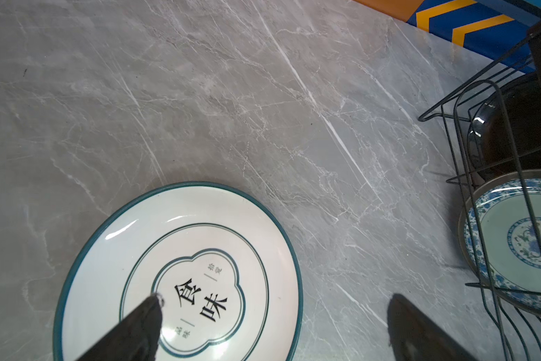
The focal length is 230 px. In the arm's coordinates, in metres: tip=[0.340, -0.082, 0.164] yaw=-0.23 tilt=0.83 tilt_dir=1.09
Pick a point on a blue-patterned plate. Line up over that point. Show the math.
Blue-patterned plate: pixel (514, 256)
Spot straight below the gripper: (237, 284)
Gap right in the picture ≈ 0.321 m
Gap up in the picture ≈ 0.019 m
Picture right, in the arm's axes = (cos(yaw), sin(yaw)) = (cos(-0.23), sin(-0.23)) = (0.974, -0.228)
Picture up, in the arm's axes = (-sin(yaw), cos(yaw)) = (0.228, 0.974)
Move = gap right · picture right + gap up · picture up = 0.321 · (0.974, -0.228) + 0.019 · (0.228, 0.974) = (0.317, -0.055) m
New position = tip + move = (0.340, -0.082) + (0.317, -0.055) = (0.657, -0.137) m
Length of the move = √(0.317² + (-0.055)²) = 0.322 m
Lined up before the move (within 0.02 m)? 0.322 ≥ 0.02, so no
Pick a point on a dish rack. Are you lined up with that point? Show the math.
Dish rack: pixel (535, 345)
Spot straight below the gripper: (237, 284)
Gap right in the picture ≈ 0.387 m
Gap up in the picture ≈ -0.081 m
Picture right, in the arm's axes = (cos(yaw), sin(yaw)) = (cos(-0.23), sin(-0.23)) = (0.974, -0.228)
Picture up, in the arm's axes = (-sin(yaw), cos(yaw)) = (0.228, 0.974)
Move = gap right · picture right + gap up · picture up = 0.387 · (0.974, -0.228) + (-0.081) · (0.228, 0.974) = (0.358, -0.167) m
New position = tip + move = (0.340, -0.082) + (0.358, -0.167) = (0.698, -0.249) m
Length of the move = √(0.358² + (-0.167)²) = 0.395 m
Lined up (within 0.02 m)? 0.395 ≥ 0.02, so no
